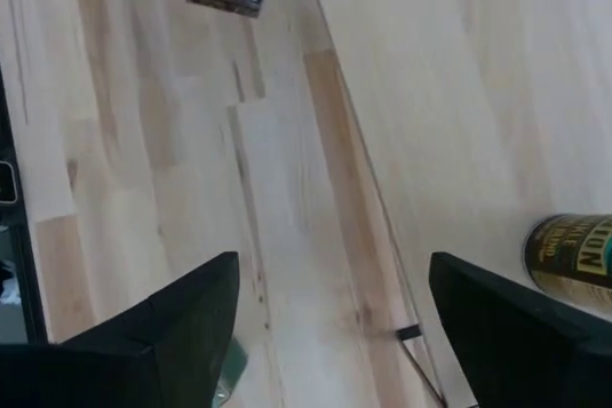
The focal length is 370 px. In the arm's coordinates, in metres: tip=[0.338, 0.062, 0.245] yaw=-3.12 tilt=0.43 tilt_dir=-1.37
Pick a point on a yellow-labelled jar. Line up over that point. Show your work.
Yellow-labelled jar: at (599, 258)
Going straight down, the gripper lands at: (333, 240)
Error right in the image ~ 0.109 m
Error up in the image ~ 0.000 m
Image right, in the arm's axes = (cos(yaw), sin(yaw)) = (cos(-3.12), sin(-3.12)) = (-1.000, -0.022)
Image up, in the arm's axes = (-sin(yaw), cos(yaw)) = (0.022, -1.000)
Move = error right * image right + error up * image up = 0.109 * (-1.000, -0.022) + 0.000 * (0.022, -1.000) = (-0.109, -0.002) m
Goal = tip + move = (0.338, 0.062) + (-0.109, -0.002) = (0.229, 0.060) m
Length of the move = sqrt((-0.109)**2 + (-0.002)**2) = 0.109 m
Lined up before moving (within 0.02 m)? 0.109 >= 0.02, so no
